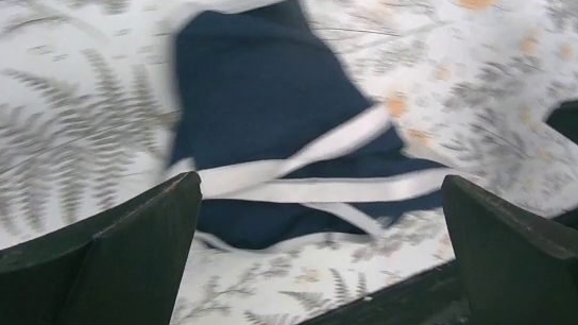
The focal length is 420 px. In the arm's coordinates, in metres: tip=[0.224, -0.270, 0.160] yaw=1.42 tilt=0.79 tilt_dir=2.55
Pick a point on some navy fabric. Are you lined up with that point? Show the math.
Navy fabric: pixel (262, 87)
Where the gripper would land, going straight down: (247, 131)
Gap right in the image ~ 0.010 m
Gap up in the image ~ 0.027 m
Image right, in the arm's axes = (cos(yaw), sin(yaw)) = (cos(1.42), sin(1.42)) = (0.150, 0.989)
Image up, in the arm's axes = (-sin(yaw), cos(yaw)) = (-0.989, 0.150)
Move = gap right * image right + gap up * image up = 0.010 * (0.150, 0.989) + 0.027 * (-0.989, 0.150) = (-0.025, 0.014) m
Goal = tip + move = (0.224, -0.270) + (-0.025, 0.014) = (0.199, -0.256) m
Distance to move = sqrt((-0.025)**2 + 0.014**2) = 0.029 m
Lined up (within 0.02 m)? 0.029 >= 0.02, so no
